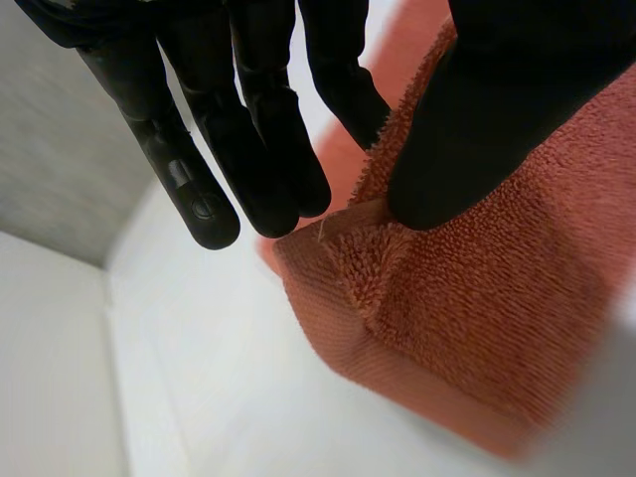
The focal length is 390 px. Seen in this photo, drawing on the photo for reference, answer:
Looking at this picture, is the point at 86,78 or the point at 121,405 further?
the point at 86,78

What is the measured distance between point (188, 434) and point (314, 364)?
14.4 cm

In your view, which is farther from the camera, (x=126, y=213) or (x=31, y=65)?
(x=126, y=213)

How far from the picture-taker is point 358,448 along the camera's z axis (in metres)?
0.216

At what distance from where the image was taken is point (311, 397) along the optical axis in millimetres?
251

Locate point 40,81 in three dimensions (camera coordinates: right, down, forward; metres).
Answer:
(-0.412, -0.237, 0.571)

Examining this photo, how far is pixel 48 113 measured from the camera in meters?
0.590

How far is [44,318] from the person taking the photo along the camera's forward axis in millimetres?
483

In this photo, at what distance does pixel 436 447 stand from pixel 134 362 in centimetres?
37.6

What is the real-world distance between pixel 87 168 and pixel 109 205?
0.071m

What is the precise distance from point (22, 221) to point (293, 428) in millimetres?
618

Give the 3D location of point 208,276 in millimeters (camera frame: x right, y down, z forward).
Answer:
(-118, 37, 414)

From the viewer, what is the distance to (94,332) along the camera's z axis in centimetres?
51.8

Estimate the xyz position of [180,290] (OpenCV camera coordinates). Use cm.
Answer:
(-15.9, 5.6, 44.5)

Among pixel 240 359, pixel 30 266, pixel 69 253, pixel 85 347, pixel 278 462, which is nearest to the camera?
pixel 278 462

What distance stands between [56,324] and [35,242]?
23.8 cm

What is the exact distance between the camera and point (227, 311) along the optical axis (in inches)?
14.17

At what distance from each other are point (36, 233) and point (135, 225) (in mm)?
152

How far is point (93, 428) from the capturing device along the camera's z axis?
38.6 cm

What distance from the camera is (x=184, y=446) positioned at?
319 millimetres

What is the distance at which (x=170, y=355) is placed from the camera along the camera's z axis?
39.6 cm

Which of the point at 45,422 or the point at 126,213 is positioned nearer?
the point at 45,422

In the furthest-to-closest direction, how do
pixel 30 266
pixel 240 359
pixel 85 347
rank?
pixel 30 266 > pixel 85 347 > pixel 240 359
